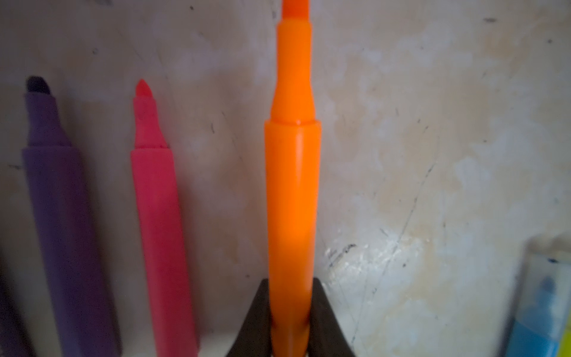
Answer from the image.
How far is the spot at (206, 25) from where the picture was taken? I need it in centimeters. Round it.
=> 9 cm
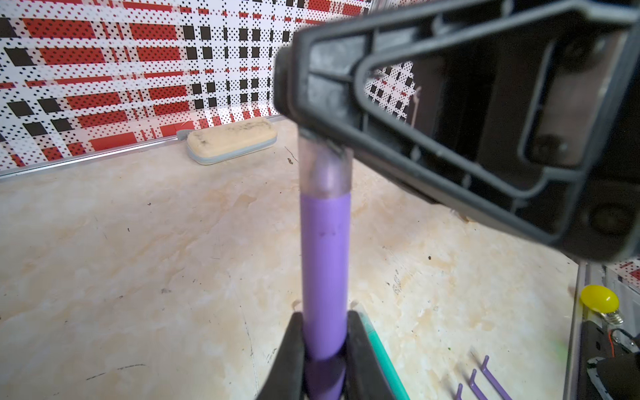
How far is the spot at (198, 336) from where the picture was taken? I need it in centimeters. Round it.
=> 26 cm
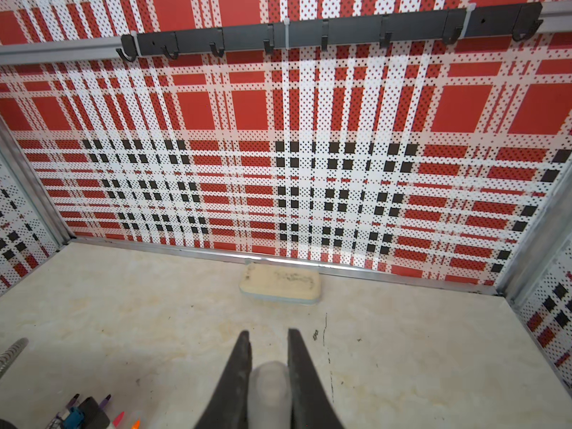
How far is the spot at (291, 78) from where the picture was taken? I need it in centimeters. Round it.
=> 43 cm
